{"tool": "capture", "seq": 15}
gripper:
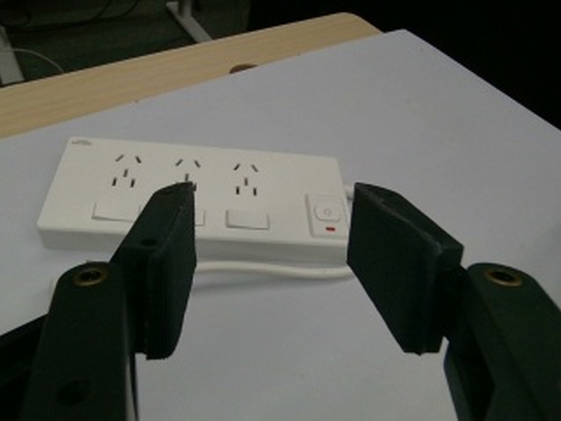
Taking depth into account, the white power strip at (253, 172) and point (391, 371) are 16 cm apart.
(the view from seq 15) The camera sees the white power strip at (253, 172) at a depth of 29 cm.
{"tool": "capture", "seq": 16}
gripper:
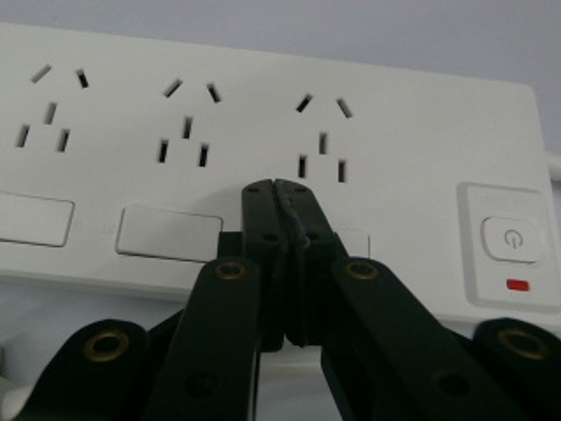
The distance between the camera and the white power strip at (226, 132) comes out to 12 cm.
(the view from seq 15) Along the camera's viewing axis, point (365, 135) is 38 cm out.
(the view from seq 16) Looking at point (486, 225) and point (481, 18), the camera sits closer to point (486, 225).
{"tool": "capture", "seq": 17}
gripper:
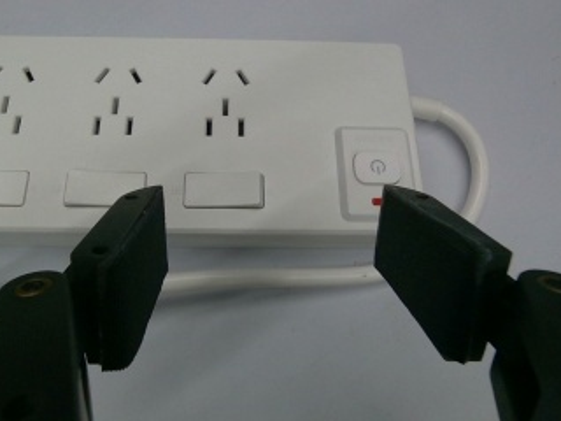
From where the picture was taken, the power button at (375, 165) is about 15 cm away.
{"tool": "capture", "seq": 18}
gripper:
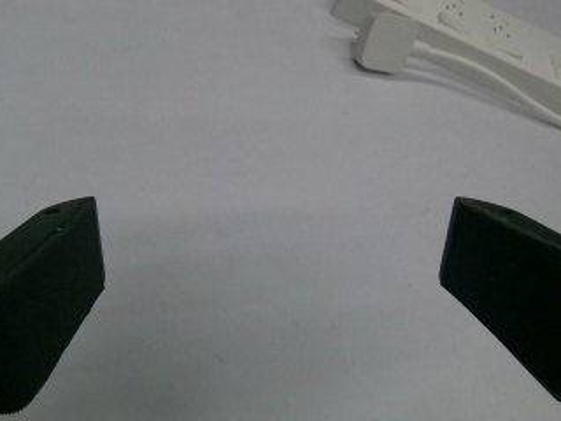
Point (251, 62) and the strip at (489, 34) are 21 cm apart.
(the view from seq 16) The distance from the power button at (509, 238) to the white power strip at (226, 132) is 9 cm.
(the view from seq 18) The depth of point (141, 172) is 18 cm.
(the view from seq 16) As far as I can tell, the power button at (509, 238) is 12 cm from the camera.
